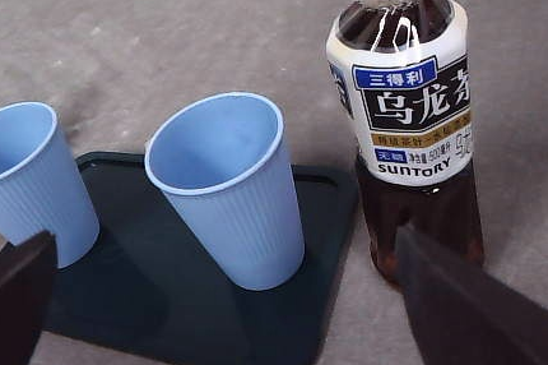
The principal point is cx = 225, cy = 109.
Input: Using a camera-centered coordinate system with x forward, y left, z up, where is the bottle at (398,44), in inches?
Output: [9.1, -2.7, 1.0]
